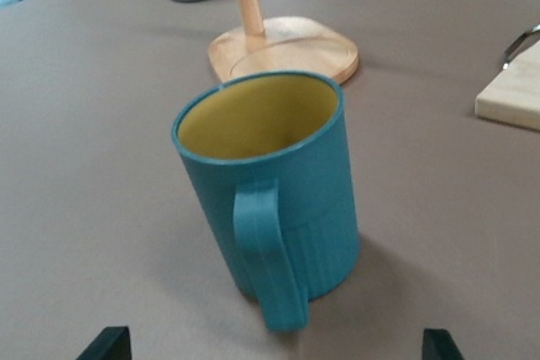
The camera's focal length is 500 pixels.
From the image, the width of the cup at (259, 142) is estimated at 7 centimeters.
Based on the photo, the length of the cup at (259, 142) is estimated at 12 centimeters.
